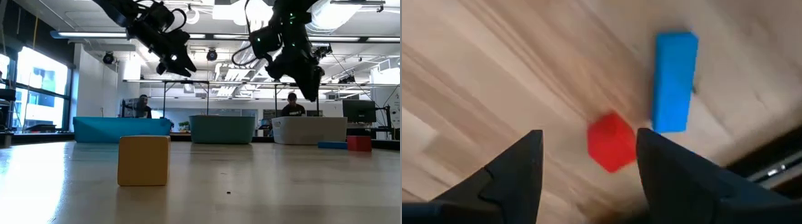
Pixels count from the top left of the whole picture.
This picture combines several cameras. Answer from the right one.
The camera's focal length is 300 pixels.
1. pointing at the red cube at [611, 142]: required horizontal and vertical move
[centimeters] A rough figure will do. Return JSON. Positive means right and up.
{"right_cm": 2, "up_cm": -6}
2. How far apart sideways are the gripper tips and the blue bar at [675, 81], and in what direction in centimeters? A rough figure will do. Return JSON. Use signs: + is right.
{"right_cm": 7}
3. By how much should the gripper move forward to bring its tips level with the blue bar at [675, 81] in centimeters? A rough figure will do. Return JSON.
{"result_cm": 10}
